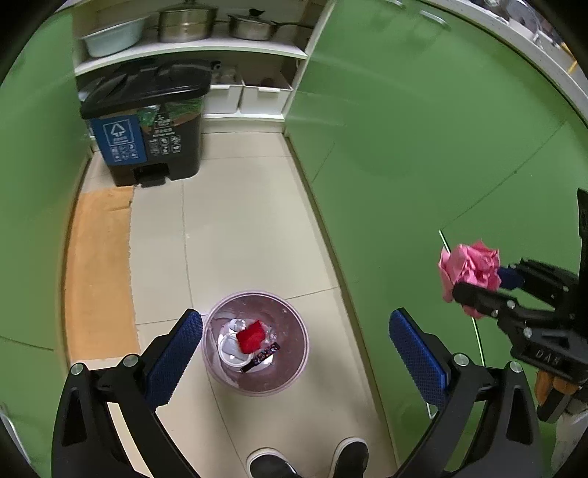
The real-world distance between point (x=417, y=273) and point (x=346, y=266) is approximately 27.2 centimeters.
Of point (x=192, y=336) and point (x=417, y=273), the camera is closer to point (x=192, y=336).
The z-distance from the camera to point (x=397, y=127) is 40.4 centimeters.
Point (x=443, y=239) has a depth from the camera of 35.8 centimeters.
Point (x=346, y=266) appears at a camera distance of 67.9 centimeters.
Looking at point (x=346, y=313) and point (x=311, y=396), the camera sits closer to point (x=311, y=396).
